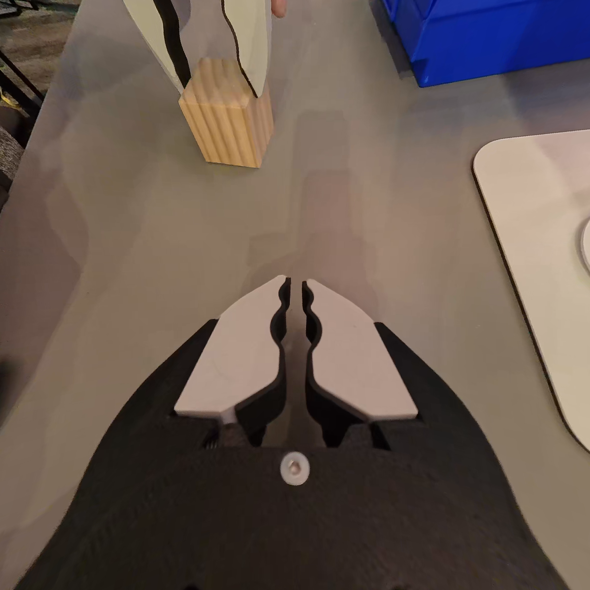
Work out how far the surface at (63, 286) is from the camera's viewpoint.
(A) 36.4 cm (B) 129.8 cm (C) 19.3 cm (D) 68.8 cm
(C)

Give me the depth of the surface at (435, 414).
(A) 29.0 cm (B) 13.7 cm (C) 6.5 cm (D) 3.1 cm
(C)

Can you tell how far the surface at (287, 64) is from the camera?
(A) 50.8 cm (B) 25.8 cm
(B)

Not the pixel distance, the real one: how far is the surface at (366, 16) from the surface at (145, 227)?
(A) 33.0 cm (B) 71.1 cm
(A)

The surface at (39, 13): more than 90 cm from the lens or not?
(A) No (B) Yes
(B)

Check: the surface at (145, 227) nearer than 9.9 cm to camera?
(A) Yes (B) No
(B)

